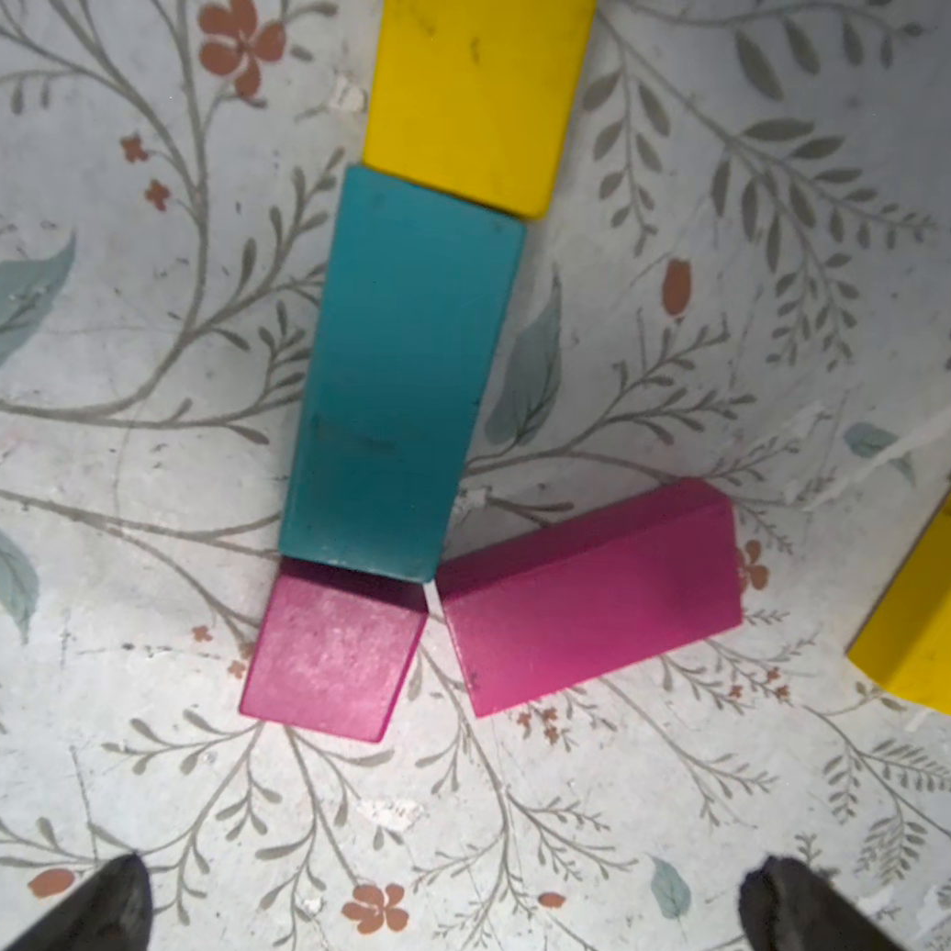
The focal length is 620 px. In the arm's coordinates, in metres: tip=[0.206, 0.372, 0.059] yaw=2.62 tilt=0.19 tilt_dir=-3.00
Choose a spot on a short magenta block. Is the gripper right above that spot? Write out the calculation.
Short magenta block: at (334, 657)
Spot straight below the gripper: (436, 700)
Gap right in the image ≈ -0.021 m
Gap up in the image ≈ 0.020 m
Image right, in the arm's axes = (cos(yaw), sin(yaw)) = (cos(2.62), sin(2.62)) = (-0.867, 0.498)
Image up, in the arm's axes = (-sin(yaw), cos(yaw)) = (-0.498, -0.867)
Move = gap right × image right + gap up × image up = -0.021 × (-0.867, 0.498) + 0.020 × (-0.498, -0.867) = (0.008, -0.028) m
Goal = tip + move = (0.206, 0.372) + (0.008, -0.028) = (0.214, 0.344) m
Distance to move = √(0.008² + (-0.028)²) = 0.029 m
Lined up (within 0.02 m)? 0.029 ≥ 0.02, so no
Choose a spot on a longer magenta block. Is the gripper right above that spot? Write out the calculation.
Longer magenta block: at (590, 595)
Spot straight below the gripper: (436, 700)
Gap right in the image ≈ 0.030 m
Gap up in the image ≈ 0.029 m
Image right, in the arm's axes = (cos(yaw), sin(yaw)) = (cos(2.62), sin(2.62)) = (-0.867, 0.498)
Image up, in the arm's axes = (-sin(yaw), cos(yaw)) = (-0.498, -0.867)
Move = gap right × image right + gap up × image up = 0.030 × (-0.867, 0.498) + 0.029 × (-0.498, -0.867) = (-0.040, -0.010) m
Goal = tip + move = (0.206, 0.372) + (-0.040, -0.010) = (0.166, 0.362) m
Distance to move = √((-0.040)² + (-0.010)²) = 0.041 m
Lined up (within 0.02 m)? 0.041 ≥ 0.02, so no
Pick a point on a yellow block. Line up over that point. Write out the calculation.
Yellow block: at (477, 95)
Spot straight below the gripper: (436, 700)
Gap right in the image ≈ 0.006 m
Gap up in the image ≈ 0.106 m
Image right, in the arm's axes = (cos(yaw), sin(yaw)) = (cos(2.62), sin(2.62)) = (-0.867, 0.498)
Image up, in the arm's axes = (-sin(yaw), cos(yaw)) = (-0.498, -0.867)
Move = gap right × image right + gap up × image up = 0.006 × (-0.867, 0.498) + 0.106 × (-0.498, -0.867) = (-0.058, -0.089) m
Goal = tip + move = (0.206, 0.372) + (-0.058, -0.089) = (0.148, 0.283) m
Distance to move = √((-0.058)² + (-0.089)²) = 0.106 m
Lined up already (within 0.02 m)? 0.106 ≥ 0.02, so no
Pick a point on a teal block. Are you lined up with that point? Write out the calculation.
Teal block: at (401, 380)
Spot straight below the gripper: (436, 700)
Gap right in the image ≈ -0.007 m
Gap up in the image ≈ 0.068 m
Image right, in the arm's axes = (cos(yaw), sin(yaw)) = (cos(2.62), sin(2.62)) = (-0.867, 0.498)
Image up, in the arm's axes = (-sin(yaw), cos(yaw)) = (-0.498, -0.867)
Move = gap right × image right + gap up × image up = -0.007 × (-0.867, 0.498) + 0.068 × (-0.498, -0.867) = (-0.028, -0.062) m
Goal = tip + move = (0.206, 0.372) + (-0.028, -0.062) = (0.178, 0.310) m
Distance to move = √((-0.028)² + (-0.062)²) = 0.068 m
Lined up (within 0.02 m)? 0.068 ≥ 0.02, so no
